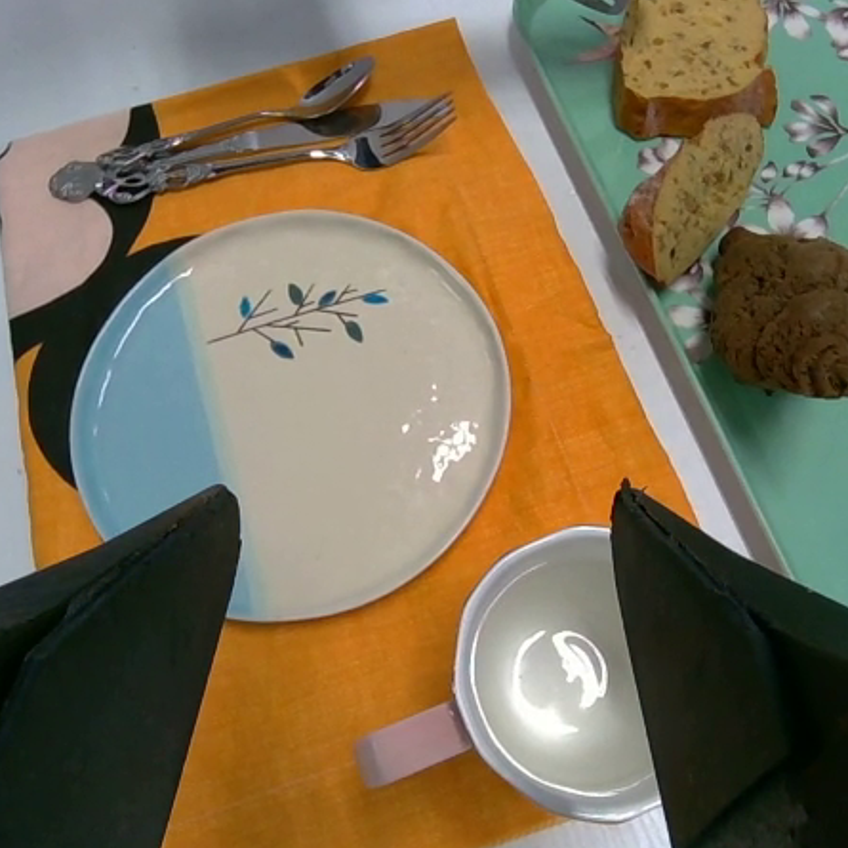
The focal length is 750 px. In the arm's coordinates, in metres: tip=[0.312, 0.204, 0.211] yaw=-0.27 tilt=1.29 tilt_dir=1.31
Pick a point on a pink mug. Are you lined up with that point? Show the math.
Pink mug: at (561, 688)
Going straight down, the gripper lands at: (443, 631)
Offset right in the picture ≈ 0.049 m
Offset up in the picture ≈ -0.024 m
Picture right, in the arm's axes = (cos(yaw), sin(yaw)) = (cos(-0.27), sin(-0.27)) = (0.964, -0.267)
Picture up, in the arm's axes = (-sin(yaw), cos(yaw)) = (0.267, 0.964)
Move = offset right × picture right + offset up × picture up = 0.049 × (0.964, -0.267) + (-0.024) × (0.267, 0.964) = (0.041, -0.036) m
New position = tip + move = (0.312, 0.204) + (0.041, -0.036) = (0.353, 0.168) m
Length of the move = √(0.041² + (-0.036)²) = 0.055 m
Lined up (within 0.02 m)? 0.055 ≥ 0.02, so no
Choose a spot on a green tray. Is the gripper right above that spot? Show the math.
Green tray: at (837, 507)
Going straight down, the gripper lands at: (443, 631)
Offset right in the picture ≈ 0.181 m
Offset up in the picture ≈ 0.056 m
Picture right, in the arm's axes = (cos(yaw), sin(yaw)) = (cos(-0.27), sin(-0.27)) = (0.964, -0.267)
Picture up, in the arm's axes = (-sin(yaw), cos(yaw)) = (0.267, 0.964)
Move = offset right × picture right + offset up × picture up = 0.181 × (0.964, -0.267) + 0.056 × (0.267, 0.964) = (0.189, 0.006) m
New position = tip + move = (0.312, 0.204) + (0.189, 0.006) = (0.501, 0.210) m
Length of the move = √(0.189² + 0.006²) = 0.189 m
Lined up (within 0.02 m)? 0.189 ≥ 0.02, so no
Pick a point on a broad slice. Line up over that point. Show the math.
Broad slice: at (690, 40)
Going straight down, the gripper lands at: (443, 631)
Offset right in the picture ≈ 0.133 m
Offset up in the picture ≈ 0.314 m
Picture right, in the arm's axes = (cos(yaw), sin(yaw)) = (cos(-0.27), sin(-0.27)) = (0.964, -0.267)
Picture up, in the arm's axes = (-sin(yaw), cos(yaw)) = (0.267, 0.964)
Move = offset right × picture right + offset up × picture up = 0.133 × (0.964, -0.267) + 0.314 × (0.267, 0.964) = (0.212, 0.267) m
New position = tip + move = (0.312, 0.204) + (0.212, 0.267) = (0.524, 0.471) m
Length of the move = √(0.212² + 0.267²) = 0.341 m
Lined up already (within 0.02 m)? 0.341 ≥ 0.02, so no
